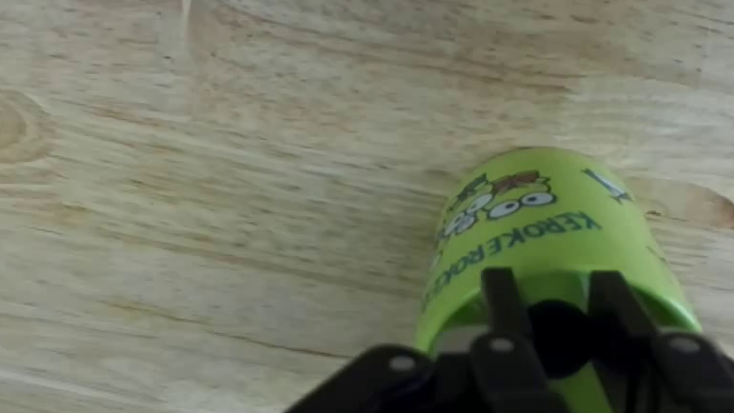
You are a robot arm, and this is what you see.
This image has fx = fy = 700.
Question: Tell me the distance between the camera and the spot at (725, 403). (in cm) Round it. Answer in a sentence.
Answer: Along the camera's viewing axis, the spot at (725, 403) is 10 cm out.

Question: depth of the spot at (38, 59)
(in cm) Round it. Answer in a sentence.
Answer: The spot at (38, 59) has a depth from the camera of 28 cm.

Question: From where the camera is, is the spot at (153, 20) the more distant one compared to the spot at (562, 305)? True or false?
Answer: true

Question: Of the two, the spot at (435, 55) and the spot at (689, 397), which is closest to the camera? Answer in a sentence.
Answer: Checking the spot at (435, 55) against the spot at (689, 397), the one with less depth is the spot at (689, 397).

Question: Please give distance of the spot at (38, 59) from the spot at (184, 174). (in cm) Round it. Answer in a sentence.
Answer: A straight line from the spot at (38, 59) to the spot at (184, 174) would be 7 cm long.

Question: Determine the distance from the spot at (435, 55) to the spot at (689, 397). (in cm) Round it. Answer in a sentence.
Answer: A string stretched from the spot at (435, 55) to the spot at (689, 397) would measure 18 cm.

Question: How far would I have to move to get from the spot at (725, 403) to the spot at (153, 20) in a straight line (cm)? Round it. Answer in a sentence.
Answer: distance from the spot at (725, 403) to the spot at (153, 20) is roughly 23 cm

